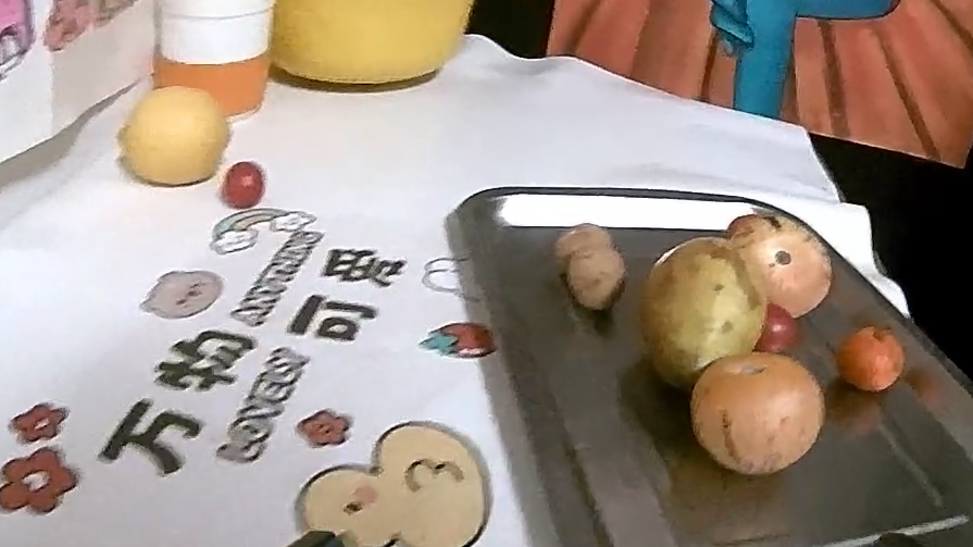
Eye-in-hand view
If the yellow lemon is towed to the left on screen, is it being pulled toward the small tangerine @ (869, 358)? no
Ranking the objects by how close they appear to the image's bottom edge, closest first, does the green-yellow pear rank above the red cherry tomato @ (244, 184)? yes
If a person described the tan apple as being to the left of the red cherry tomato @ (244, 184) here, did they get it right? no
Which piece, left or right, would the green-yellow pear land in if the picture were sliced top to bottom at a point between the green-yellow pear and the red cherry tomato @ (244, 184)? right
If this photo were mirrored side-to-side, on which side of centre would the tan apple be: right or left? left
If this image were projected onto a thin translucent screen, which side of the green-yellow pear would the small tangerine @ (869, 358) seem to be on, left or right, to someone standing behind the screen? left
